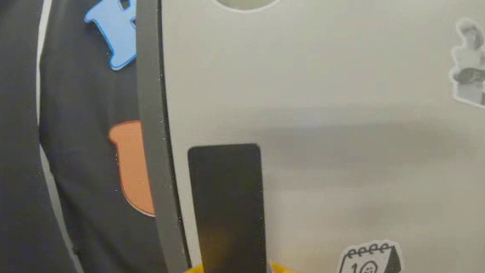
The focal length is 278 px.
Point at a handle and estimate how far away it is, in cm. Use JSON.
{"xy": [231, 240], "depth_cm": 12.0}
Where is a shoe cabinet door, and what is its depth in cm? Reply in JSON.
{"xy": [361, 105], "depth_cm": 13.1}
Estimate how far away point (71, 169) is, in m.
0.778
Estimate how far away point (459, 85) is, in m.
0.117
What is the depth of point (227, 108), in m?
0.142
